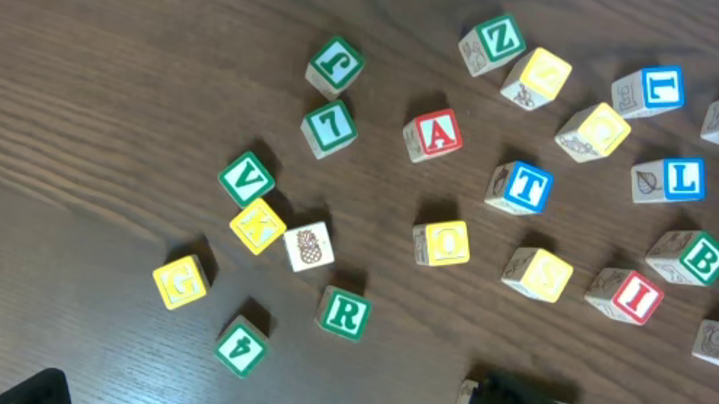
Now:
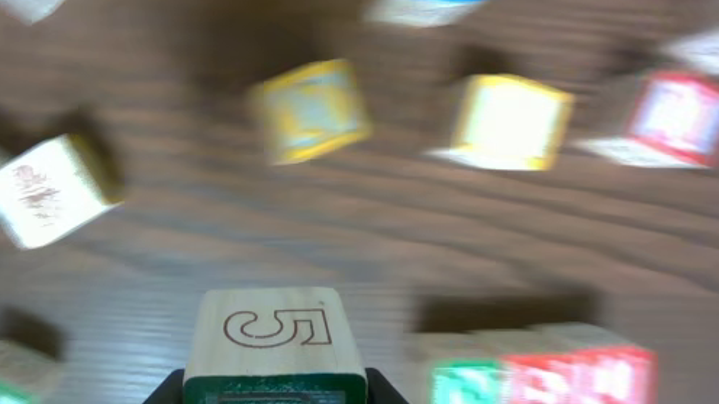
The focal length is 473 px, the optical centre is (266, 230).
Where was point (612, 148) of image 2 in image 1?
[600, 304]
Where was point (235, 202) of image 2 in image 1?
[388, 276]
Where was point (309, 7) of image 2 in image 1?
[452, 188]
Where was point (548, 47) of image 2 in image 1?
[574, 240]
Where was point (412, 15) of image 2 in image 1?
[505, 207]
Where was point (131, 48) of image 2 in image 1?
[358, 184]
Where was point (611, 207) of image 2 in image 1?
[595, 339]
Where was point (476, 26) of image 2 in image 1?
[537, 220]
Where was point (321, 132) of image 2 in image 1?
[450, 254]
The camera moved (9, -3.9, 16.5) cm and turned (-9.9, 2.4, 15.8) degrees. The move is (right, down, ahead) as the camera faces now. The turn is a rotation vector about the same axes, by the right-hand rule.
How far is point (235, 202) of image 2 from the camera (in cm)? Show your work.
In image 1: (388, 276)
Lens distortion: small
Without the rotation = (388, 276) rotated by (9.9, -2.4, -15.8) degrees = (364, 163)
Shift in x = 364 - 235 = 129 px
Pixels from centre = 364 - 266 = 98 px
Depth = (focal length · move right - pixels from centre · move ahead) / shift = (473 · 9 - 98 · 16.5) / 129 = (4257 - 1617) / 129 = 2640 / 129 = 20.5 cm
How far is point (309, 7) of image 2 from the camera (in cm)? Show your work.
In image 1: (452, 188)
Lens distortion: small
Without the rotation = (452, 188) rotated by (9.9, -2.4, -15.8) degrees = (406, 57)
Shift in x = 406 - 309 = 97 px
Pixels from centre = 406 - 266 = 140 px
Depth = (focal length · move right - pixels from centre · move ahead) / shift = (473 · 9 - 140 · 16.5) / 97 = (4257 - 2310) / 97 = 1947 / 97 = 20.1 cm
